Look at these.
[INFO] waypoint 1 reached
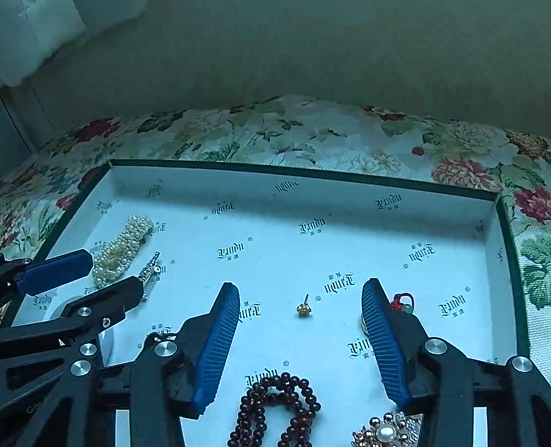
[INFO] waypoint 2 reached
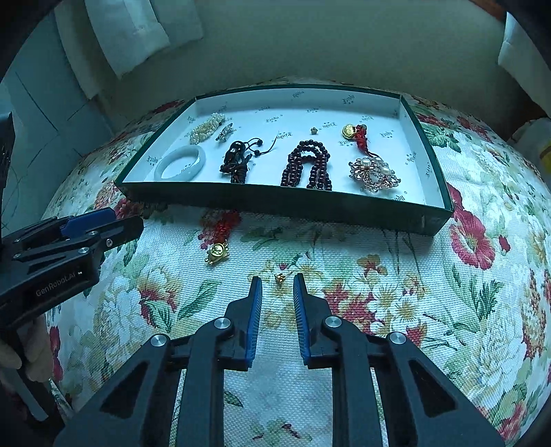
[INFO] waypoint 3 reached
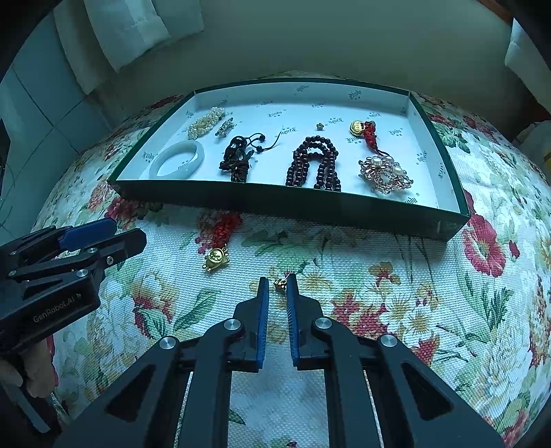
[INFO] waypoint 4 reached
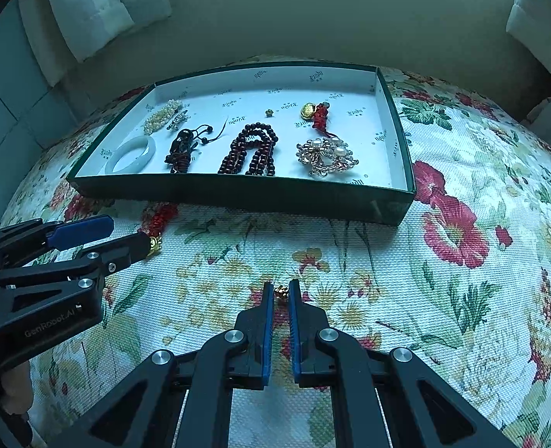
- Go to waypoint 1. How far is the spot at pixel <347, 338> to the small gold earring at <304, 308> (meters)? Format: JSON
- {"value_m": 0.030}
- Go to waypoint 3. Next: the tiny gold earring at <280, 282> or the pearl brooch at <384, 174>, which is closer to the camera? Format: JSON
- {"value": "tiny gold earring"}
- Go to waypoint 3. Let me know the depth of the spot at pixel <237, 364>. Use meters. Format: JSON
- {"value_m": 0.062}
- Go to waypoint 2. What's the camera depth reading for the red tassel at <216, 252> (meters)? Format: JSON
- {"value_m": 0.153}
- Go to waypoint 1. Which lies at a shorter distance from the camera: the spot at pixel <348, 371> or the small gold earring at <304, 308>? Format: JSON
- {"value": "spot at pixel <348, 371>"}
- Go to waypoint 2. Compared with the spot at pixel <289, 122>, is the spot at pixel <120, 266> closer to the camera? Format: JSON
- {"value": true}
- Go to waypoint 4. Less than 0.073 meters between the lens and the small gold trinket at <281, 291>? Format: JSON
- {"value": false}
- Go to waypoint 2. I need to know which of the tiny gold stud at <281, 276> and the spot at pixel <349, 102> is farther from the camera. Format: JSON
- {"value": "spot at pixel <349, 102>"}
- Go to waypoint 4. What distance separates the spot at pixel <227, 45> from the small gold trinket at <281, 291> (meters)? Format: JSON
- {"value_m": 0.532}
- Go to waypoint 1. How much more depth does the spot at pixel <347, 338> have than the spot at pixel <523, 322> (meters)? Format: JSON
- {"value_m": 0.048}
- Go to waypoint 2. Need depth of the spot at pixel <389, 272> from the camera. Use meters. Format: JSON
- {"value_m": 0.132}
